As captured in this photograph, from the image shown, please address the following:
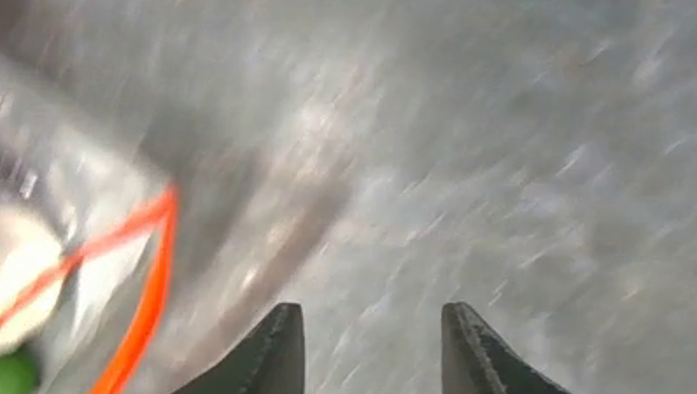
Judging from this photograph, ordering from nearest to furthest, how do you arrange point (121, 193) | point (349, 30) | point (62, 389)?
point (349, 30) < point (121, 193) < point (62, 389)

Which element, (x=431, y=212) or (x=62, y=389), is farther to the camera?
(x=62, y=389)

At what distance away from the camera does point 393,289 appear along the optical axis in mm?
298

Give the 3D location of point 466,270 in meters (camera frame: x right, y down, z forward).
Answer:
(0.046, 0.029, 0.290)

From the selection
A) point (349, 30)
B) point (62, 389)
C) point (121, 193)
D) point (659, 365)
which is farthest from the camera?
point (62, 389)

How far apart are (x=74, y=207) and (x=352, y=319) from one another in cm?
13.1

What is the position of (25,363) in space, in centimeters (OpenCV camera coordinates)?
(-14.2, 7.4, 33.6)

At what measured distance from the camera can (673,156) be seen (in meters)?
0.27

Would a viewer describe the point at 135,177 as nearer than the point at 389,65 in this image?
No

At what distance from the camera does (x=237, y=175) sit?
31.5 centimetres

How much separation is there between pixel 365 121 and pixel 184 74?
0.08 m

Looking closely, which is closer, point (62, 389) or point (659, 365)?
point (659, 365)

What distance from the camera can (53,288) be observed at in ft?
1.06

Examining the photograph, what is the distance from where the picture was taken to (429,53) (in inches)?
11.41

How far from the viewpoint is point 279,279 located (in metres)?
0.31

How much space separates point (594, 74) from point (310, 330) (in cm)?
14.8

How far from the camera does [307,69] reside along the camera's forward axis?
304 mm

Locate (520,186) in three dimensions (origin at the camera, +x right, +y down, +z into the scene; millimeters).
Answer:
(65, -4, 282)

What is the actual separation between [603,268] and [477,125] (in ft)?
0.23

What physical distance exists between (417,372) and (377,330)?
0.02 m

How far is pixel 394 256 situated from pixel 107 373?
5.42 inches

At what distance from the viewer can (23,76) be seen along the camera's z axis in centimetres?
34.1

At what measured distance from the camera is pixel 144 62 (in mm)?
324
